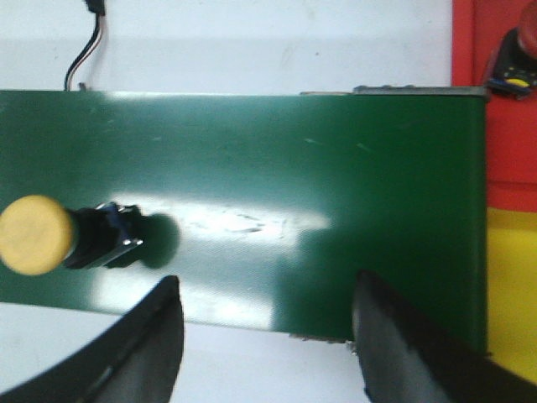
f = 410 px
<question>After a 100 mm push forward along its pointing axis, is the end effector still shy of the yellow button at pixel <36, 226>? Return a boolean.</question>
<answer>false</answer>
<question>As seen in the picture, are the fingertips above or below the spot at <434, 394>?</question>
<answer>above</answer>
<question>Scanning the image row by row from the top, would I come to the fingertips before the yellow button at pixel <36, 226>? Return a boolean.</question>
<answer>false</answer>
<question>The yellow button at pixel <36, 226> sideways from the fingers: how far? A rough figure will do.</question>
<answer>left by 102 mm</answer>
